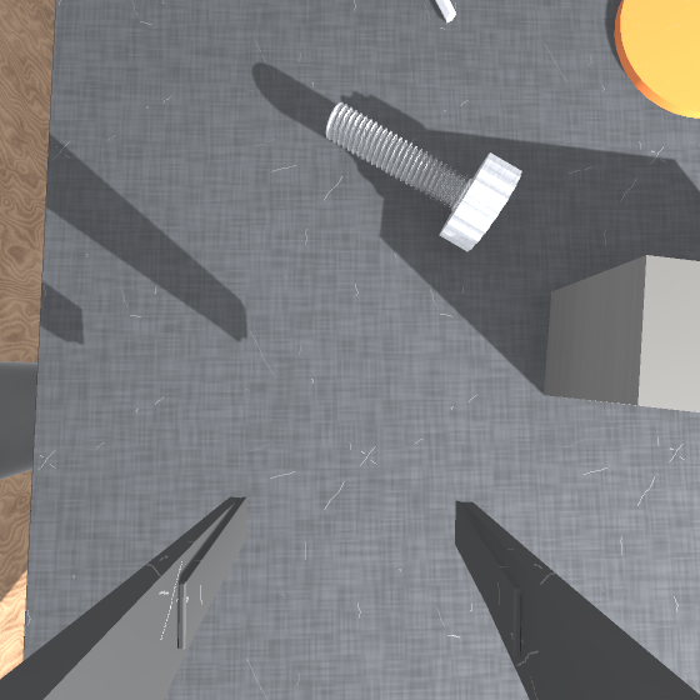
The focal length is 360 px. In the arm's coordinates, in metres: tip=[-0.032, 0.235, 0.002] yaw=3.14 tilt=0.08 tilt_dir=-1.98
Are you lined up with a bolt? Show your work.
Bolt: pixel (430, 176)
Spot straight below the gripper: (347, 473)
Error right in the picture ≈ 0.034 m
Error up in the picture ≈ 0.134 m
Picture right, in the arm's axes = (cos(yaw), sin(yaw)) = (cos(3.14), sin(3.14)) = (-1.000, 0.002)
Picture up, in the arm's axes = (-sin(yaw), cos(yaw)) = (-0.002, -1.000)
Move = error right × picture right + error up × picture up = 0.034 × (-1.000, 0.002) + 0.134 × (-0.002, -1.000) = (-0.034, -0.134) m
Goal = tip + move = (-0.032, 0.235) + (-0.034, -0.134) = (-0.066, 0.101) m
Length of the move = √((-0.034)² + (-0.134)²) = 0.138 m
Lined up (within 0.02 m)? 0.138 ≥ 0.02, so no
